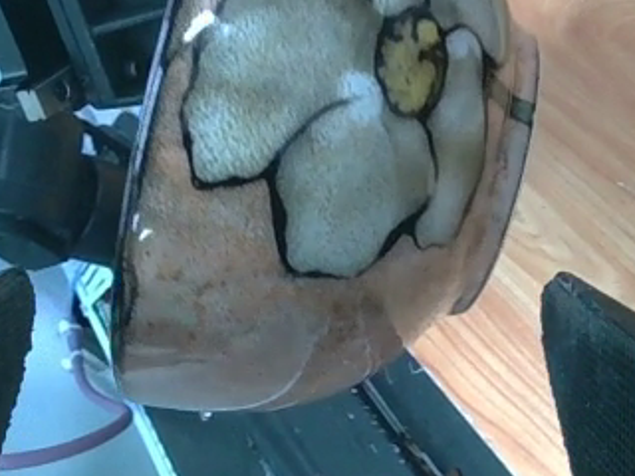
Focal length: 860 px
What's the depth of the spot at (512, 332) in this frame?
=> Depth: 36.5 cm.
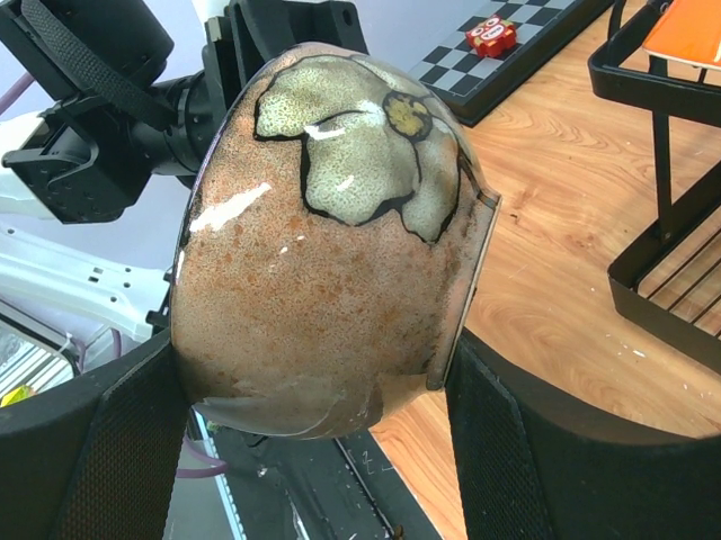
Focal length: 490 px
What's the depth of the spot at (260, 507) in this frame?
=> Depth: 45.7 cm.
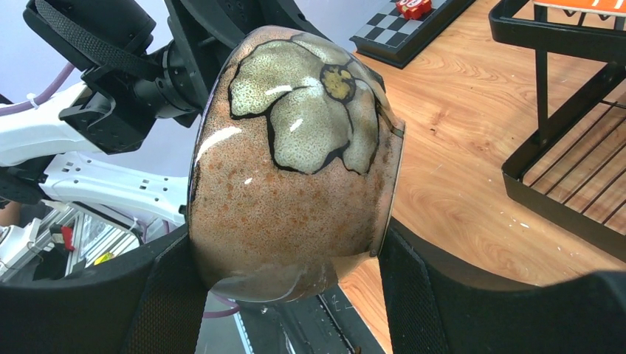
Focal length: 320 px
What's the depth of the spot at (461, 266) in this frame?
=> Depth: 8.5 cm.
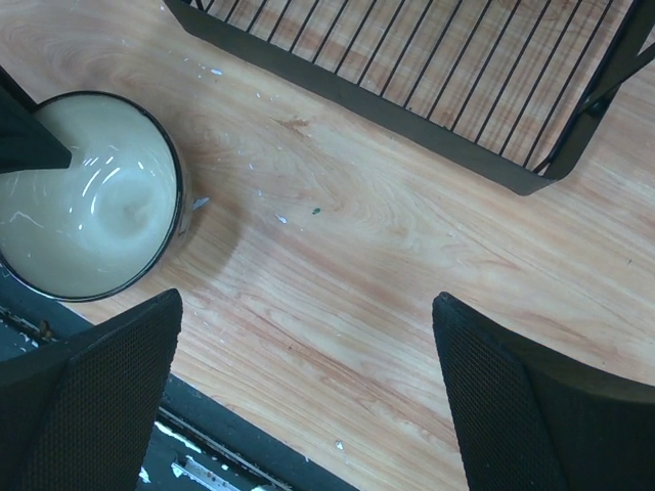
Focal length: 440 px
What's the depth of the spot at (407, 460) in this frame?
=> Depth: 30.3 cm.
